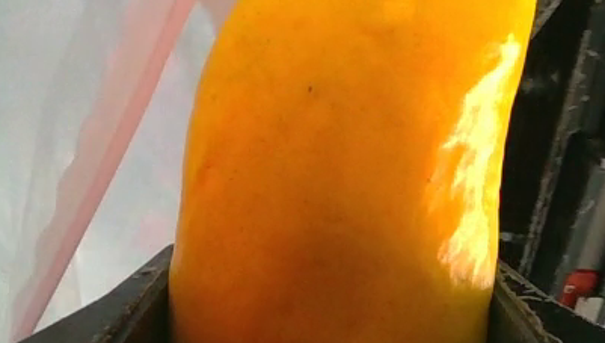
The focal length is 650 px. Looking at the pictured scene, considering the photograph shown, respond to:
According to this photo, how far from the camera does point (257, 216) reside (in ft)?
0.33

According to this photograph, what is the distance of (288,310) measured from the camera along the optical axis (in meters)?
0.10

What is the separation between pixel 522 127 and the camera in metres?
0.16

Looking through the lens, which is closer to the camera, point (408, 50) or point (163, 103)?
point (408, 50)

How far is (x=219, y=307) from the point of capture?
0.11 metres

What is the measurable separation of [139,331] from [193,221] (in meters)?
0.02

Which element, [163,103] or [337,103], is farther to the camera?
[163,103]

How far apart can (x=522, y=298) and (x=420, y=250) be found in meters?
0.02

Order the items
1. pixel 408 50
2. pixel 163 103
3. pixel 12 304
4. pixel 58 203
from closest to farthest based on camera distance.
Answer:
pixel 408 50 → pixel 12 304 → pixel 58 203 → pixel 163 103

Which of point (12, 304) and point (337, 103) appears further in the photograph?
point (12, 304)

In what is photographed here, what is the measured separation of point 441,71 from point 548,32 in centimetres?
6.7

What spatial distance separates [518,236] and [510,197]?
1.0cm

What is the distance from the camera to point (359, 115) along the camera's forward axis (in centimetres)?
9.7

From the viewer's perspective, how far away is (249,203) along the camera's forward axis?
0.10m

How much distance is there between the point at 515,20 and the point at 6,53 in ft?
1.34

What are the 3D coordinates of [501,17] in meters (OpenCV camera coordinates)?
(0.031, -0.024, 0.098)

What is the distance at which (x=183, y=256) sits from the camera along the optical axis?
111mm

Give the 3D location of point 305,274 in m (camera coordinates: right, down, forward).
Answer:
(0.001, 0.016, 0.101)

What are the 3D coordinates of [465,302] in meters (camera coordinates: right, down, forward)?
(0.027, 0.022, 0.105)

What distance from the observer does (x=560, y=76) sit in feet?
0.48

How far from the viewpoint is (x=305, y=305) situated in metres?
0.10

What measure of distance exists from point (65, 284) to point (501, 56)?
0.35m

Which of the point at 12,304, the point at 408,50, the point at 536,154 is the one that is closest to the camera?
the point at 408,50
